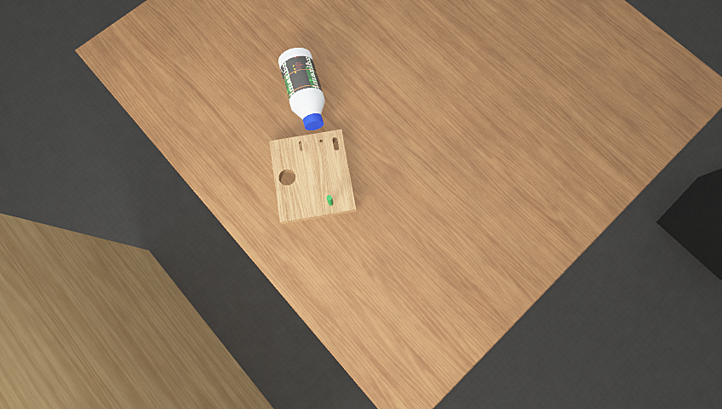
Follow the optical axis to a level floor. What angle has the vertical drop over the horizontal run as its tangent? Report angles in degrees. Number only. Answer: 76
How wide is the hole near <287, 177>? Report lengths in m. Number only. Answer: 0.026
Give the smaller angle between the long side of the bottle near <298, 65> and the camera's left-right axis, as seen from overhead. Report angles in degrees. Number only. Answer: 73
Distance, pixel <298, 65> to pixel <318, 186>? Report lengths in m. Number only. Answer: 0.188
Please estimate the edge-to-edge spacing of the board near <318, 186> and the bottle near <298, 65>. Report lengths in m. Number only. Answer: 0.007
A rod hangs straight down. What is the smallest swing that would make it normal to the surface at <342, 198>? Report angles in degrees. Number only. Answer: 0
